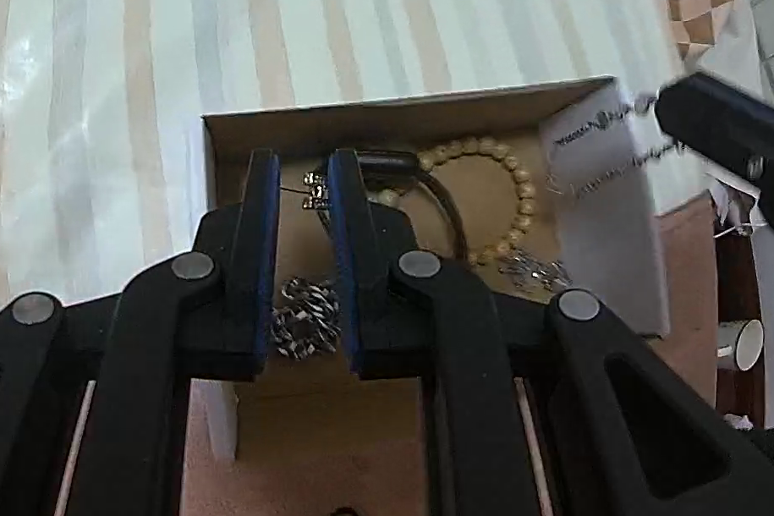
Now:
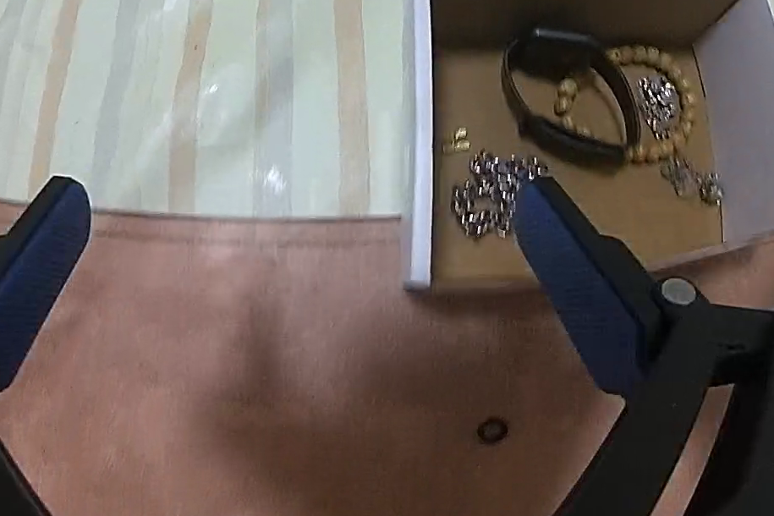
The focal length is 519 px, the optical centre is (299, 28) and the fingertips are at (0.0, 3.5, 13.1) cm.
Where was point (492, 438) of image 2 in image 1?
out of view
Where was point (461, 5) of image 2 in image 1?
[253, 137]
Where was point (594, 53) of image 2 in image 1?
[411, 169]
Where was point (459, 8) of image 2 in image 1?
[252, 139]
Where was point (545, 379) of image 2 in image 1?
[386, 475]
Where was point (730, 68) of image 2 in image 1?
[576, 154]
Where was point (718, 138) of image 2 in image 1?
[564, 223]
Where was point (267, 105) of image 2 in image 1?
[70, 237]
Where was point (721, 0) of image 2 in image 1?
[564, 98]
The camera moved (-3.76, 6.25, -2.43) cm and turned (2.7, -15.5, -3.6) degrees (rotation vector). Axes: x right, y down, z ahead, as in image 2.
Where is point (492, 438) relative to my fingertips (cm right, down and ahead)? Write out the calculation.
Same point in image 1: out of view, so can't triangulate
Depth by eye: about 16.4 cm
Right of the camera: about 8.5 cm
Down from the camera: about 18.1 cm
Offset = (right, down, depth) - fingertips = (8.5, 18.1, 16.4) - (0.0, 3.5, 13.1) = (8.5, 14.6, 3.3) cm
Would closing now pinch that exact spot? no
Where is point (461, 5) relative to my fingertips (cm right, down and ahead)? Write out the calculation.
Same point in image 1: (253, 137)
Lens distortion: small
Without the rotation = (253, 137) rotated by (-2.7, 15.5, 3.6) degrees = (387, 166)
Disparity in y = 166 - 5 = 161 px
Pixels from centre = 166 - 28 = 138 px
Depth = (focal length * move down - pixels from centre * move ahead) / disparity = (519 * 6.25 - 138 * (-2.43)) / 161 = (3243.75 - (-335.34)) / 161 = 3579.09 / 161 = 22.2 cm
Right of the camera: about 7.2 cm
Down from the camera: about -1.0 cm
Offset = (right, down, depth) - fingertips = (7.2, -1.0, 22.2) - (0.0, 3.5, 13.1) = (7.2, -4.5, 9.1) cm
Would closing now pinch that exact spot? no
